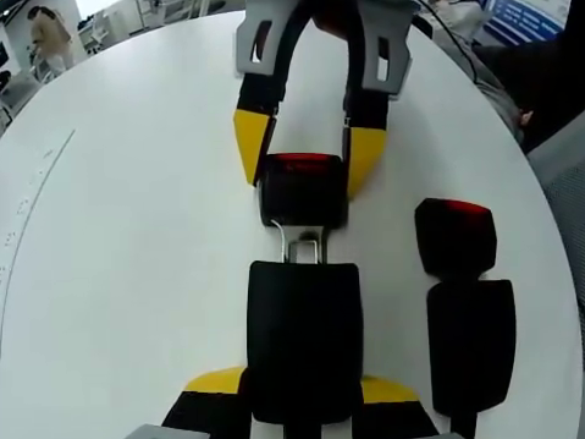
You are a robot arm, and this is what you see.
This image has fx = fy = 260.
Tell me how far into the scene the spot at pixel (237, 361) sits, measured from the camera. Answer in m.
It's about 0.122 meters away.
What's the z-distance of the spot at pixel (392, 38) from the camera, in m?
Roughly 0.114 meters.
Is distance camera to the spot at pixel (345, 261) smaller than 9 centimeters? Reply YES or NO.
NO.
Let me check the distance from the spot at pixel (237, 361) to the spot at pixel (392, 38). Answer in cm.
Somewhere around 20.1 centimeters.
